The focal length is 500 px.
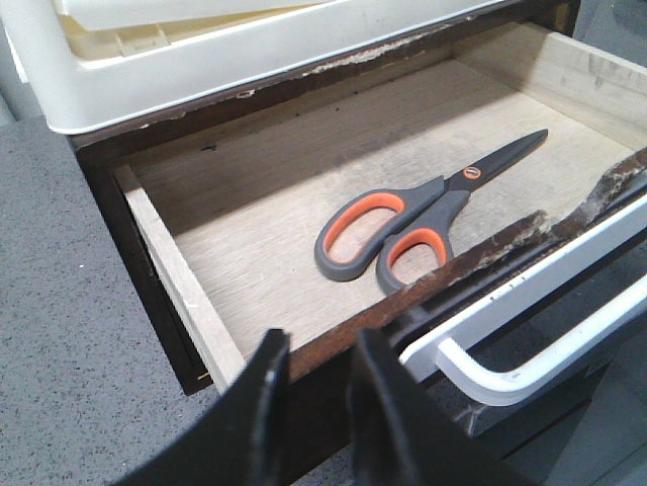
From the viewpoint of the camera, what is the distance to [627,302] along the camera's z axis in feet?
0.662

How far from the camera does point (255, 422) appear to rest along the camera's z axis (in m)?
0.073

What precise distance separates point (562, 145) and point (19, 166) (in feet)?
1.871

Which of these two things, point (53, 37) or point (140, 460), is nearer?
point (53, 37)

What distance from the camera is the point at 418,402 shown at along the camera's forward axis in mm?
81

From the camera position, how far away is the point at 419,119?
15.18 inches

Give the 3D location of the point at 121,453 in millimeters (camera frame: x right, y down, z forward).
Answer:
(-132, 150, 329)

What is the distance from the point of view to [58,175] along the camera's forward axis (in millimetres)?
566

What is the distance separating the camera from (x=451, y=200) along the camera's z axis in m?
0.319

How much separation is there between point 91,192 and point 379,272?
0.152m

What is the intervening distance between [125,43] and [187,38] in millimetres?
27

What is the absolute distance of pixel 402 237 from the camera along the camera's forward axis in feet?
0.970

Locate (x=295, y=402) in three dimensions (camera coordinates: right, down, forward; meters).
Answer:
(-0.009, 0.059, 0.164)

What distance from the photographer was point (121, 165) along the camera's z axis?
0.243m

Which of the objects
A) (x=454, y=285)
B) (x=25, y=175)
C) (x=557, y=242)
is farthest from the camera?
(x=25, y=175)

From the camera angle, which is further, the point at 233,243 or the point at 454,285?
the point at 233,243

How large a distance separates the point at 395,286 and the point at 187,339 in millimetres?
143
